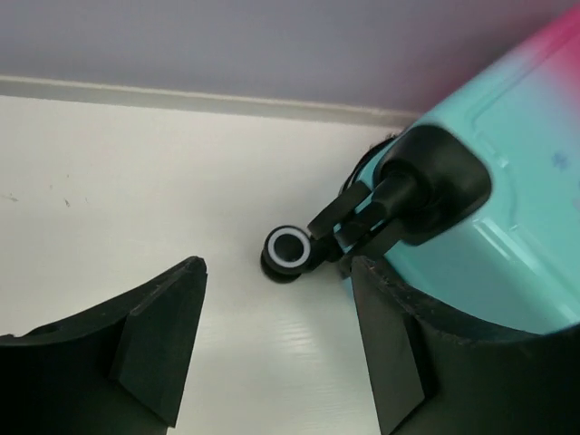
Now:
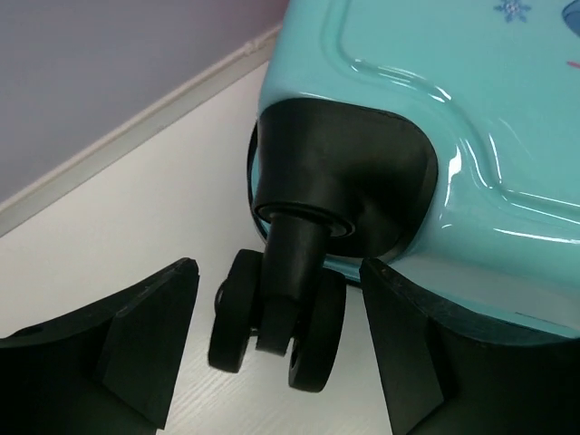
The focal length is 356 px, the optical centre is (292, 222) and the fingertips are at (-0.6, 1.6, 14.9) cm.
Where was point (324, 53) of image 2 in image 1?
[465, 119]
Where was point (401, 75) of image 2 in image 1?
[494, 147]
